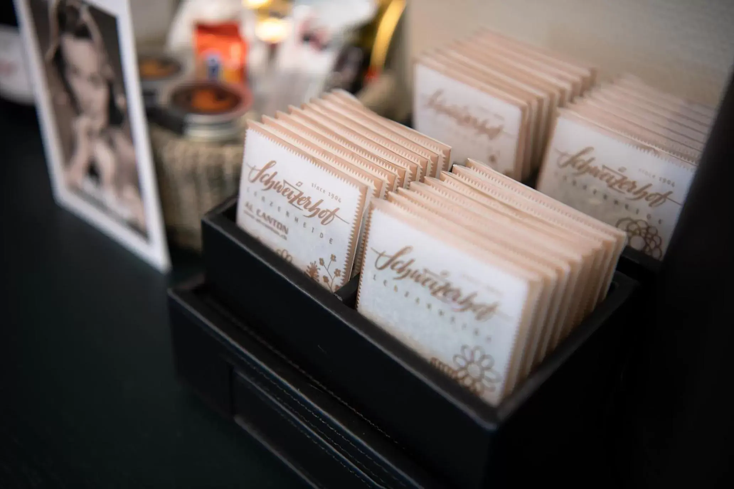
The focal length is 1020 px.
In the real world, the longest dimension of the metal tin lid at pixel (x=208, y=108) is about 0.052 meters.
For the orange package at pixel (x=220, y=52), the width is 0.036 meters.
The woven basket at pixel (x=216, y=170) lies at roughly 0.600 meters from the camera.
